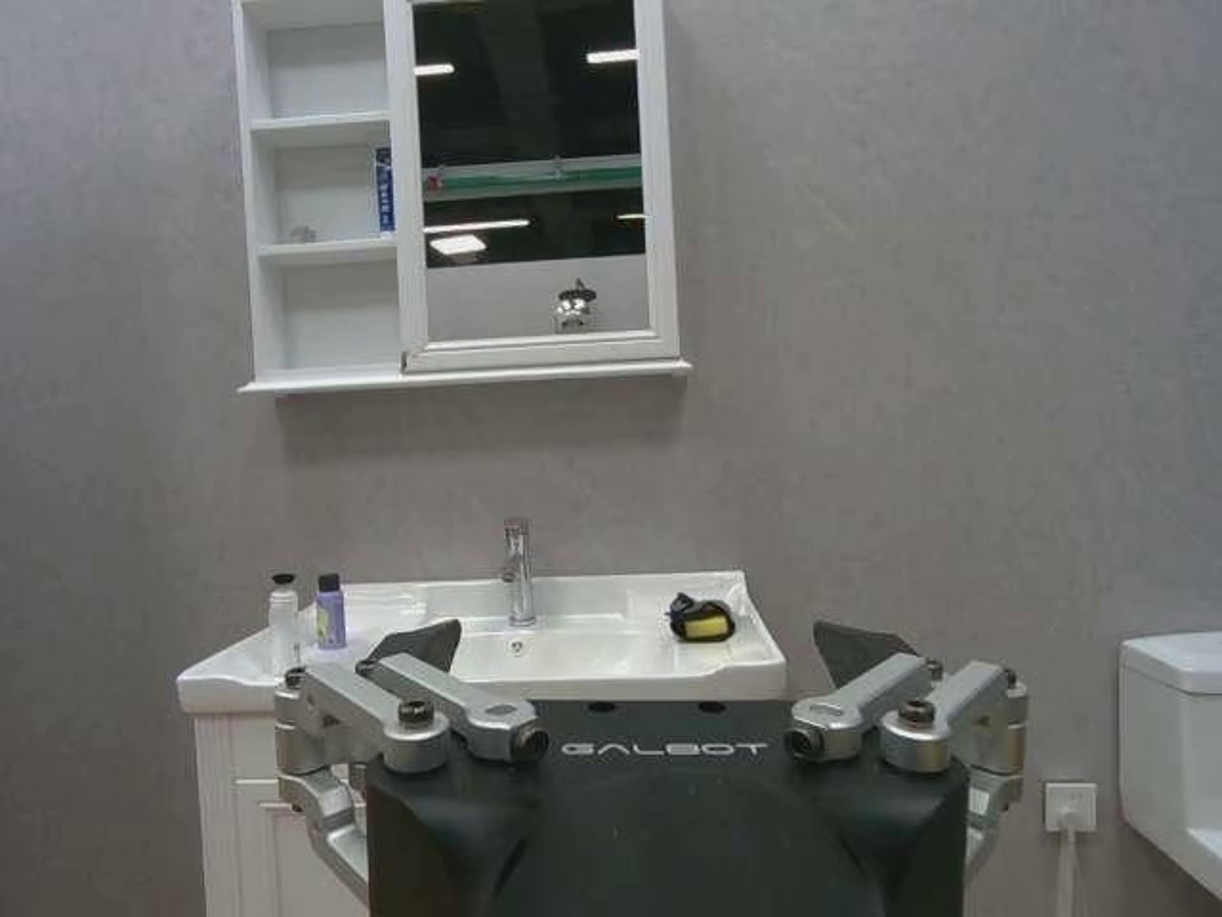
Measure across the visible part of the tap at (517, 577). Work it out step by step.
Physical size ≈ 19.5 cm
Edges: (513, 518), (521, 625)
Apparent size = √((521 − 513)² + (625 − 518)²) = 107 px
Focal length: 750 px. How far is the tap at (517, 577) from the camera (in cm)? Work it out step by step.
Distance = focal length × physical size ÷ apparent size = 750 × 19.5 ÷ 107 = 136.7 cm
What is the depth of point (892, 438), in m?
1.364
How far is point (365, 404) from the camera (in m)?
1.416
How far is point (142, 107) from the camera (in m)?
1.416
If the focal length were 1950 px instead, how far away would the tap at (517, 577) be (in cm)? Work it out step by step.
Distance = focal length × physical size ÷ apparent size = 1950 × 19.5 ÷ 107 = 355.4 cm
